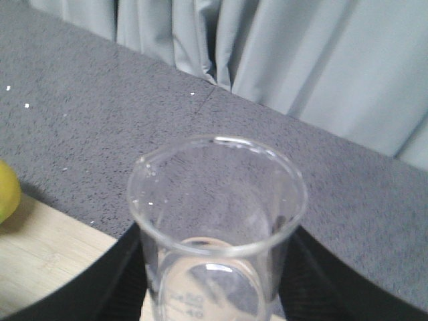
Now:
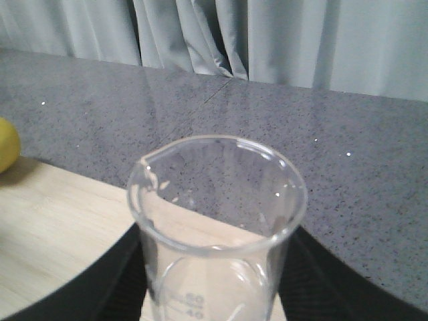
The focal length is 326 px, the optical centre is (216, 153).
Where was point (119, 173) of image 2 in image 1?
[118, 214]
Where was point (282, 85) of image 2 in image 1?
[262, 108]
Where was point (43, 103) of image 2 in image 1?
[8, 88]
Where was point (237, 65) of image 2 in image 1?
[224, 77]
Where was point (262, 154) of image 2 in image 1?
moved
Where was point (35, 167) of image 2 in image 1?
[32, 209]
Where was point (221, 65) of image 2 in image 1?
[207, 72]
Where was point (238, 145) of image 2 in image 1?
moved
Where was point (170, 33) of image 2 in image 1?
[157, 23]
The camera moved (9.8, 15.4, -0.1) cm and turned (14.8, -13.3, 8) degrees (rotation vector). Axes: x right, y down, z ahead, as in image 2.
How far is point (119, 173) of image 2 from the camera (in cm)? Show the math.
Same point in image 1: (118, 214)
Lens distortion: small
Without the rotation = (118, 214) rotated by (-14.8, 13.3, -8) degrees = (207, 312)
Disparity in y = 312 − 173 = 139 px
Pixels from centre = 312 − 153 = 159 px
Depth = (focal length × move down − pixels from centre × move ahead) / disparity = (326 × 15.4 − 159 × (-0.1)) / 139 = (5020.4 − (-15.9)) / 139 = 5036.3 / 139 = 36.2 cm
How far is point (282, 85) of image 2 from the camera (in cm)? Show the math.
Same point in image 1: (262, 108)
Lens distortion: small
Without the rotation = (262, 108) rotated by (-14.8, 13.3, -8) degrees = (342, 181)
Disparity in y = 181 − 85 = 96 px
Pixels from centre = 181 − 153 = 28 px
Depth = (focal length × move down − pixels from centre × move ahead) / disparity = (326 × 15.4 − 28 × (-0.1)) / 96 = (5020.4 − (-2.8)) / 96 = 5023.2 / 96 = 52.3 cm
